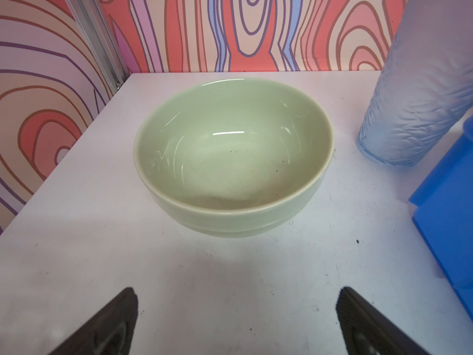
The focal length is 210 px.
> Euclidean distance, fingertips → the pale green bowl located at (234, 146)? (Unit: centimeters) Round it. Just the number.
19
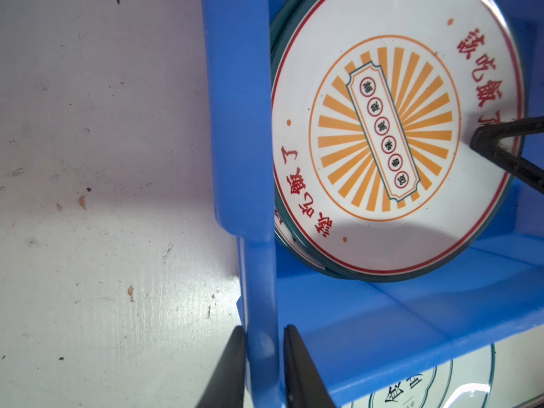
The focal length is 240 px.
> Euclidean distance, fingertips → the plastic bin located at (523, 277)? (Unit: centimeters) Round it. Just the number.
21
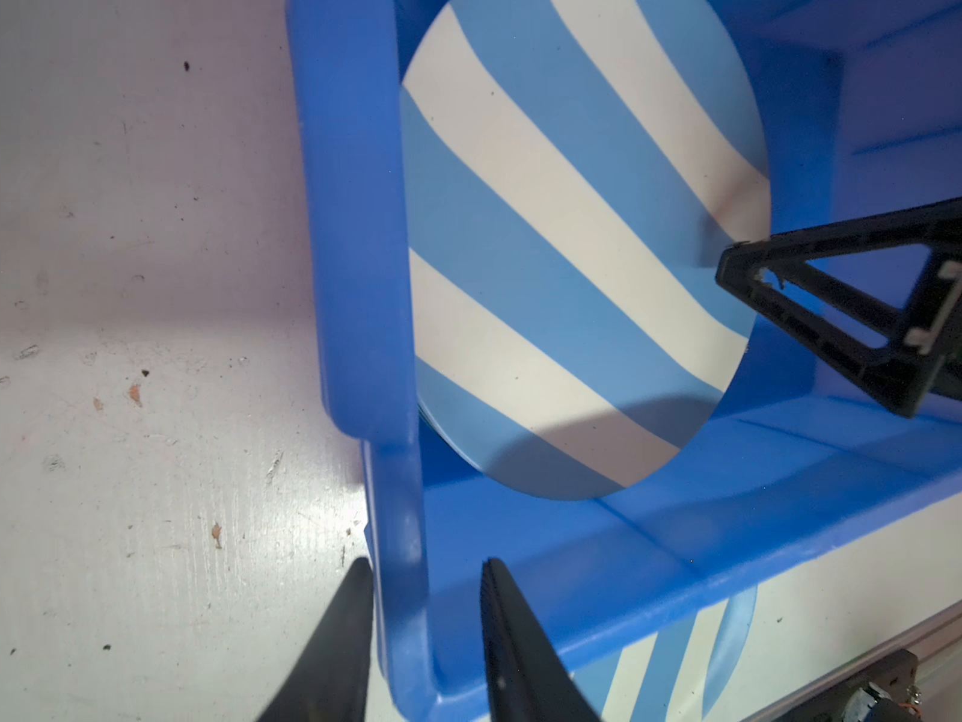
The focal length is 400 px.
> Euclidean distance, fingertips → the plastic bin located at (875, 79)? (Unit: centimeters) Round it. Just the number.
39
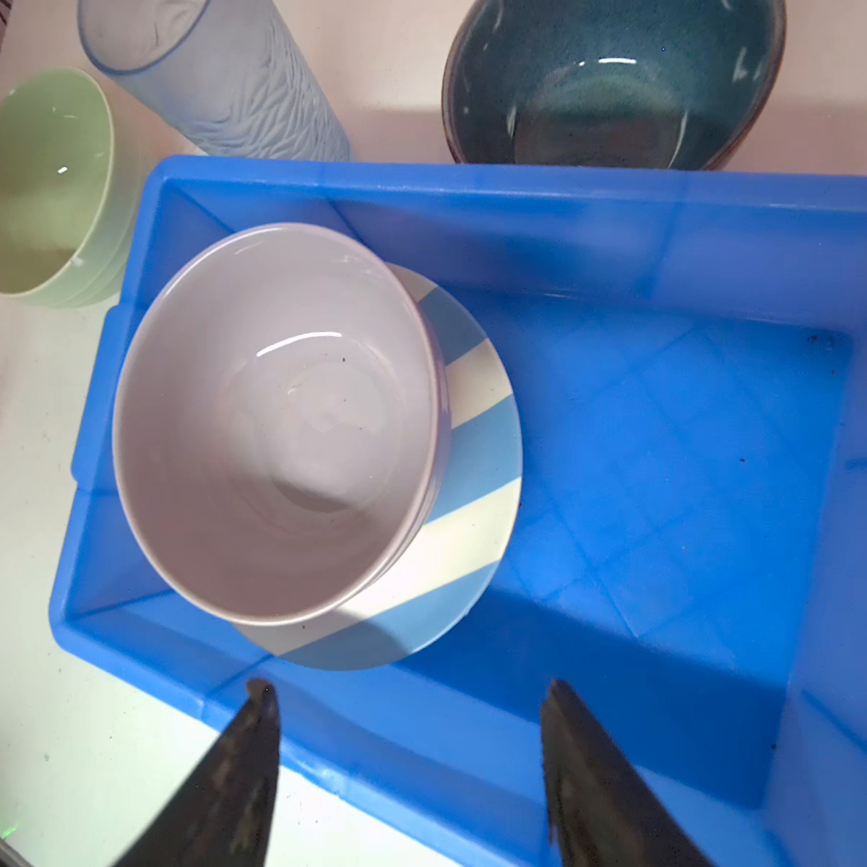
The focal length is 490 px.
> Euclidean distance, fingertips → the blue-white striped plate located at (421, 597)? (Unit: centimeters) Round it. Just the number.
15
